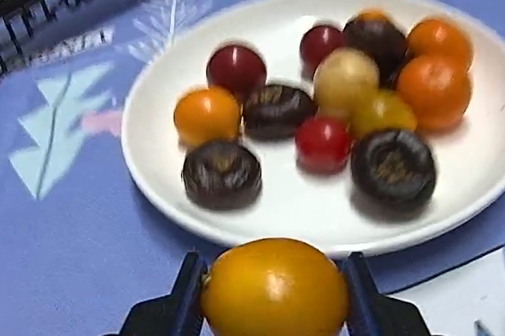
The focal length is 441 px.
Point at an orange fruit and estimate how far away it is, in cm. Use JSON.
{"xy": [276, 304], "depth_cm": 9.9}
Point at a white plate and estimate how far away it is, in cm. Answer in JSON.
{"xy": [501, 180], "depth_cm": 18.2}
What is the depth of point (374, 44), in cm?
24.8
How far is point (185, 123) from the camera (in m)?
0.254
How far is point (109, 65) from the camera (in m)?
0.388
